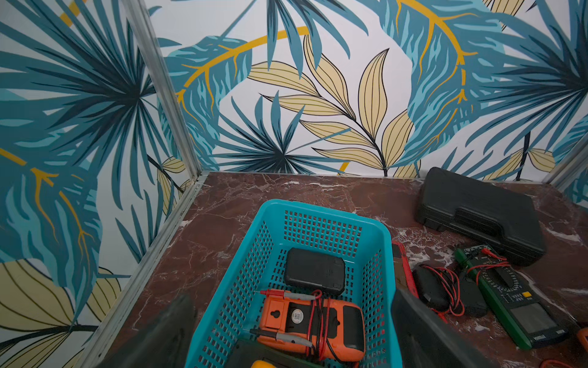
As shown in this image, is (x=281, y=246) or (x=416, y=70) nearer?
(x=281, y=246)

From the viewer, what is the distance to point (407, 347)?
0.274 ft

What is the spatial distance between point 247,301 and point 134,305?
22.6 centimetres

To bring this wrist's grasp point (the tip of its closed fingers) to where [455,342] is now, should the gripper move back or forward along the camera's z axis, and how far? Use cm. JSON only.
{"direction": "back", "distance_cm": 3.2}

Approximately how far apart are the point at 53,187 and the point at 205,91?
0.38 m

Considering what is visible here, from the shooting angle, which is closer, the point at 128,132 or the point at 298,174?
the point at 128,132

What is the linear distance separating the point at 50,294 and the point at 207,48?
0.55m

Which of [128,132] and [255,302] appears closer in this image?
[255,302]

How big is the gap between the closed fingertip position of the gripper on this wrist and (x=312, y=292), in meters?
0.32

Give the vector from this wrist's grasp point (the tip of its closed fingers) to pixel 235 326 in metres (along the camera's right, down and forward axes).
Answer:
(-0.096, 0.173, 0.247)

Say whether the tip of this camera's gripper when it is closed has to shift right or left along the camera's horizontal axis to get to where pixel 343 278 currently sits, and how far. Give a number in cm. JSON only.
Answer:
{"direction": "right", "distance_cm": 9.8}

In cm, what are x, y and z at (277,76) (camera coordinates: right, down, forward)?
(-4.4, -26.4, 54.6)

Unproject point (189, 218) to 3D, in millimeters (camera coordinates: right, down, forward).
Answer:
(-280, 90, 554)

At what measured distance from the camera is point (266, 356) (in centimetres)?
30.8

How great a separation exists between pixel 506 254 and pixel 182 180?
886mm

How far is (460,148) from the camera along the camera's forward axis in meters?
0.64

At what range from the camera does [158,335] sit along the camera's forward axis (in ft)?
0.23

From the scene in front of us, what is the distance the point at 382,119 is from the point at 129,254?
0.73 metres

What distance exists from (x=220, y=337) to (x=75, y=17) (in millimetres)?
555

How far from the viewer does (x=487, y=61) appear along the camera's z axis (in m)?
0.50

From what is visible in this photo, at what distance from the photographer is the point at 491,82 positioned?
53.1cm

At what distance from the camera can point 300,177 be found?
2.242 feet

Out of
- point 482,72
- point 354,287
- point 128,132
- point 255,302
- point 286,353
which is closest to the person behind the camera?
point 286,353

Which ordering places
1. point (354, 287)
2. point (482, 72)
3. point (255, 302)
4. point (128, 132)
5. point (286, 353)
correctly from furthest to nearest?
point (482, 72) → point (128, 132) → point (354, 287) → point (255, 302) → point (286, 353)

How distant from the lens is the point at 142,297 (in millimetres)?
409

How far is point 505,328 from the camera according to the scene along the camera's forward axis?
1.204 feet

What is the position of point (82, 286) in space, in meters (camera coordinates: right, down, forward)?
(-0.391, 0.179, 0.381)
